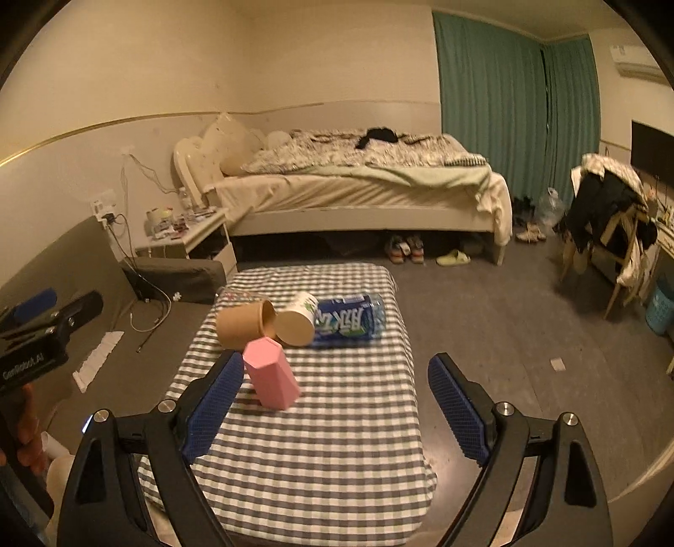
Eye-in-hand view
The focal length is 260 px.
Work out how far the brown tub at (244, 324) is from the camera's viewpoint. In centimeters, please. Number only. 38.9
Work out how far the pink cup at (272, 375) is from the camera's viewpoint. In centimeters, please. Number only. 30.1
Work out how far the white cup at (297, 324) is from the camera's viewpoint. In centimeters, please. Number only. 41.8
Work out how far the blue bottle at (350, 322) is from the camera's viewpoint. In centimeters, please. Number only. 41.2
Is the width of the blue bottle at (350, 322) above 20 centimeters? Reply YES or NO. NO
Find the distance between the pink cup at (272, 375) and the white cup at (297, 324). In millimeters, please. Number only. 127
